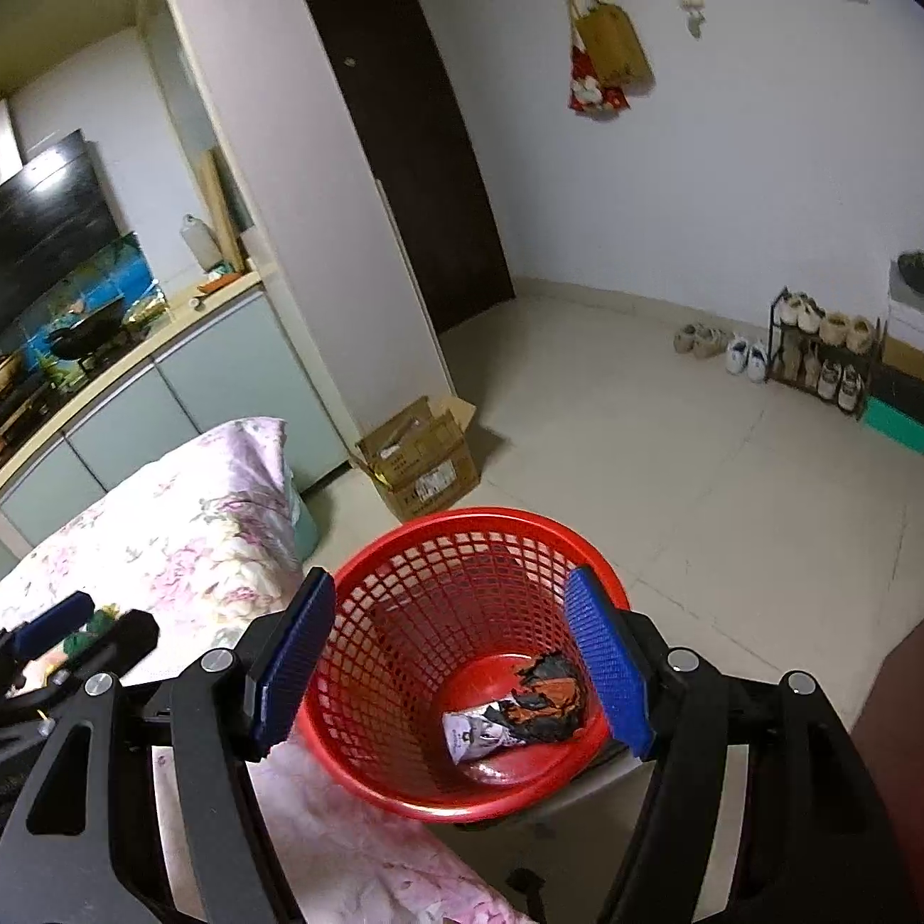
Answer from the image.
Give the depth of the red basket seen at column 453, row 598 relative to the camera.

It's 33.6 cm away.

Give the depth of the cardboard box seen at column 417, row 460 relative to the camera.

It's 113.6 cm away.

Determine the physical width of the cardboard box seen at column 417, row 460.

Just about 29.5 cm.

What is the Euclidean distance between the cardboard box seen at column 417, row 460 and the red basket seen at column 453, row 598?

The distance is about 81.4 cm.

